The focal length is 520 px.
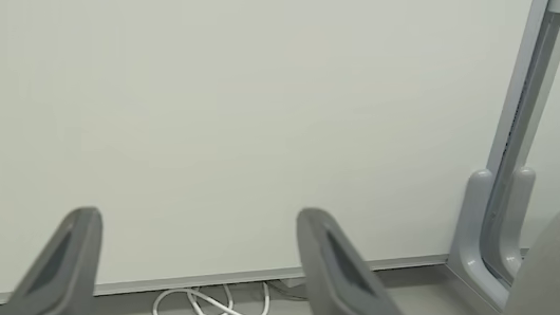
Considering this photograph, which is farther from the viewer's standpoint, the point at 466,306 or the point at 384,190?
the point at 466,306

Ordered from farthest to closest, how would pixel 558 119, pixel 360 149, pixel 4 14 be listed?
pixel 558 119, pixel 360 149, pixel 4 14

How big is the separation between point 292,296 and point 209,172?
0.304 m

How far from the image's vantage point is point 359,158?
0.803 meters

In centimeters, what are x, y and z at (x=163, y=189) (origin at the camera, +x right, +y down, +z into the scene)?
(-16.9, 4.7, 73.0)

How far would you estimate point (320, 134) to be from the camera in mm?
767

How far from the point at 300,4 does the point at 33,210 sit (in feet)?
1.509

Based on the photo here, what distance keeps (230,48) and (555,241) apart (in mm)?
455

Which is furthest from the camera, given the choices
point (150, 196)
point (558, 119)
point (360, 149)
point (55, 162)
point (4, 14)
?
point (558, 119)

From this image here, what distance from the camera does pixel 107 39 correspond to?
628mm

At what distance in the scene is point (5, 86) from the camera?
61.2 cm

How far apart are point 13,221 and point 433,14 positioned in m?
0.653

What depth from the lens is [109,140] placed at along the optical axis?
67.8cm

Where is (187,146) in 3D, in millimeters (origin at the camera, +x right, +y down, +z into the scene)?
(-130, -15, 715)

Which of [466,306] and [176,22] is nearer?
[176,22]

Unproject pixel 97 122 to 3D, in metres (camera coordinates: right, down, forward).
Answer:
(-0.242, -0.048, 0.665)

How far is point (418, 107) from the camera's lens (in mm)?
798

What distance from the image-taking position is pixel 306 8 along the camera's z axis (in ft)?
2.258

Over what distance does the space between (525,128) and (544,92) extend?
0.199 ft

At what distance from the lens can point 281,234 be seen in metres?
0.819

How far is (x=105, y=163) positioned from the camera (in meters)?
0.688

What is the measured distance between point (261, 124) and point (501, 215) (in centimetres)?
47.0

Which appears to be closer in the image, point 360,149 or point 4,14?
point 4,14
